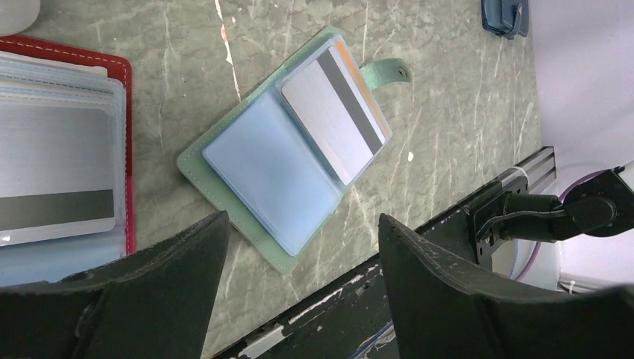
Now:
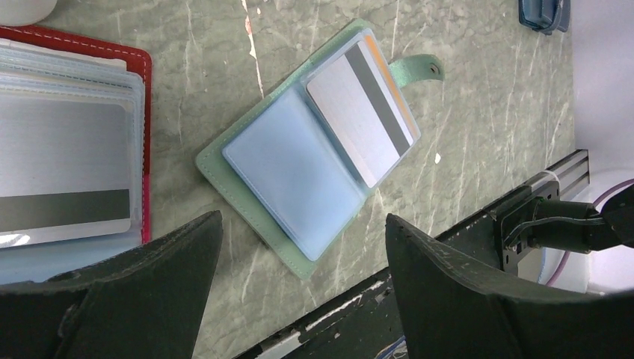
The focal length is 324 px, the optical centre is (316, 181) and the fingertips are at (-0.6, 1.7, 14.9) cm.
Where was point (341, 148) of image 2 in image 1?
[316, 147]
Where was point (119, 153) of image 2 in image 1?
[102, 155]
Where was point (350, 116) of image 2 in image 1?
[324, 117]
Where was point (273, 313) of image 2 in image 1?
[256, 308]
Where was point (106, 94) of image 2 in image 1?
[89, 99]
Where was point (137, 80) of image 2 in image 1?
[118, 86]
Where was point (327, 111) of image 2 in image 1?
[302, 112]
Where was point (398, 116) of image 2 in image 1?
[370, 117]
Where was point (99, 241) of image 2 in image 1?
[85, 240]
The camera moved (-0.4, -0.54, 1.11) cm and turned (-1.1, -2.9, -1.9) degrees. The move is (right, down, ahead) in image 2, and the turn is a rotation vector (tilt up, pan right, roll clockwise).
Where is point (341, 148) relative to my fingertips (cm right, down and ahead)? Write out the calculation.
Match in image 1: (316, 147)
Lens distortion: small
With the camera's turn undone = (316, 147) rotated by (1.1, 2.9, 1.9) degrees = (334, 141)
Disparity in x = 334 - 341 = -7 px, too small to triangulate
Depth by eye: about 21.3 cm
Right of the camera = (x - centre x) * depth / focal length = (341 - 316) * 21.3 / 324 = 1.6 cm
Down from the camera = (y - centre y) * depth / focal length = (148 - 181) * 21.3 / 324 = -2.2 cm
Offset = (right, down, depth) - fingertips = (1.6, -2.2, 21.3) - (-0.6, 1.7, 14.9) = (2.2, -3.9, 6.4) cm
Would closing now pinch that exact spot? no
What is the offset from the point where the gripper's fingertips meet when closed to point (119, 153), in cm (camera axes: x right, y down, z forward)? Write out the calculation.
Match in image 1: (102, 155)
Lens distortion: small
With the camera's turn undone = (102, 155) rotated by (1.1, 2.9, 1.9) degrees = (125, 143)
Disparity in y = 143 - 153 = -10 px
Pixels from centre = 143 - 181 = -38 px
Depth = (focal length * move down - pixels from centre * move ahead) / disparity = (324 * (-0.54) - (-38) * 1.11) / (-10) = (-174.96 - (-42.18)) / (-10) = -132.78 / (-10) = 13.3 cm
Right of the camera = (x - centre x) * depth / focal length = (119 - 316) * 13.3 / 324 = -8.1 cm
Down from the camera = (y - centre y) * depth / focal length = (153 - 181) * 13.3 / 324 = -1.1 cm
Offset = (right, down, depth) - fingertips = (-8.1, -1.1, 13.3) - (-0.6, 1.7, 14.9) = (-7.5, -2.8, -1.6) cm
Would closing now pinch that exact spot? no
